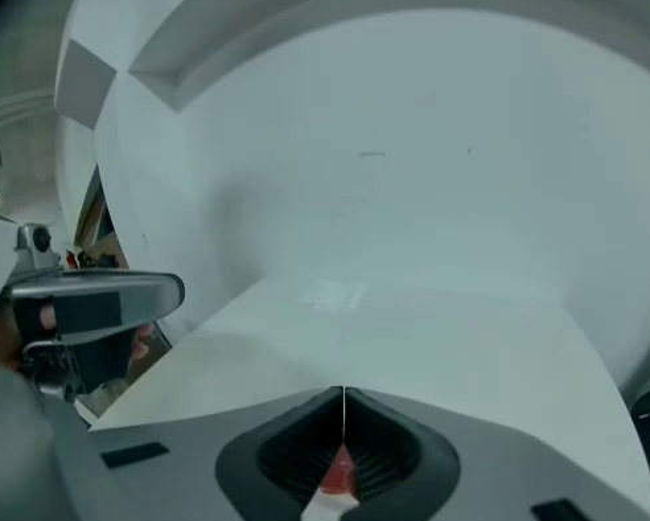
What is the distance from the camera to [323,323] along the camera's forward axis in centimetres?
35.6

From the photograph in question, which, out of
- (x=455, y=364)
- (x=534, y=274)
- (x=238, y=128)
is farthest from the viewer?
(x=238, y=128)

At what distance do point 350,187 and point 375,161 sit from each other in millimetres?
69

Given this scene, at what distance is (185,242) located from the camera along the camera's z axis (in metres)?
0.60

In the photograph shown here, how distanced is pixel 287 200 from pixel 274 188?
4.5 cm

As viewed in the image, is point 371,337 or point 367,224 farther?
point 367,224

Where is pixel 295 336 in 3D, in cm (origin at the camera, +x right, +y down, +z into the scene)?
(-5.5, 13.4, 33.9)

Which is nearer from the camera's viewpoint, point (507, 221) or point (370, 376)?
point (370, 376)

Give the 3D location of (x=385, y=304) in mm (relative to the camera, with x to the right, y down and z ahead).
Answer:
(117, 85, 369)

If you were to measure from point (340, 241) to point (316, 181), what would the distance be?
0.449 ft

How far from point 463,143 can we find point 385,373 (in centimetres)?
39.3

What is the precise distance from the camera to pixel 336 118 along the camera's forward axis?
35.1cm

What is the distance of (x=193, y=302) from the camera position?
2.047 feet

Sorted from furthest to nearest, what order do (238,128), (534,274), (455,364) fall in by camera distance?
1. (238,128)
2. (534,274)
3. (455,364)

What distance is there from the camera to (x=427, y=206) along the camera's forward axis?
0.34 meters

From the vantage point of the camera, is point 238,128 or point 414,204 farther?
point 238,128

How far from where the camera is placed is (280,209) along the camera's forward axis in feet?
1.57

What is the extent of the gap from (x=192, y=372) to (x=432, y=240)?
51.2 cm

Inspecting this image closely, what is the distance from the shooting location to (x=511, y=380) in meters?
0.17

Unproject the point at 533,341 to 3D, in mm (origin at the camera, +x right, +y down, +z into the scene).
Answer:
(330, 121, 200)

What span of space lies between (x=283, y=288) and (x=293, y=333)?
0.573 feet

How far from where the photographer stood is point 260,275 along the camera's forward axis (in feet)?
1.96

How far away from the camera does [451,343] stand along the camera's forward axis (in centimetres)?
25.2
